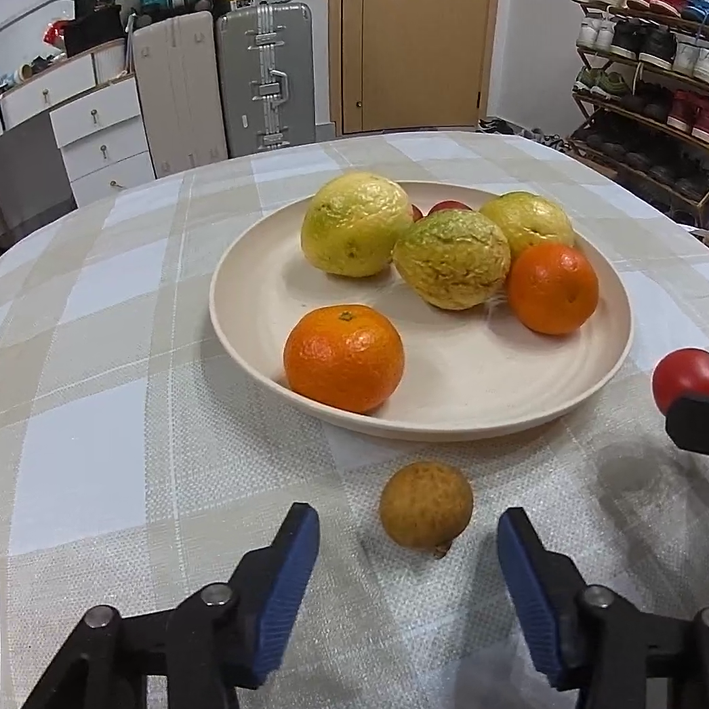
Which is nearer in depth, the cream plate or the small brown longan? The small brown longan.
How far does the camera sit from the shoe rack in m? It's about 1.238 meters away.
How wide should I open the fingers to get around the small brown longan in m? roughly 0.031 meters
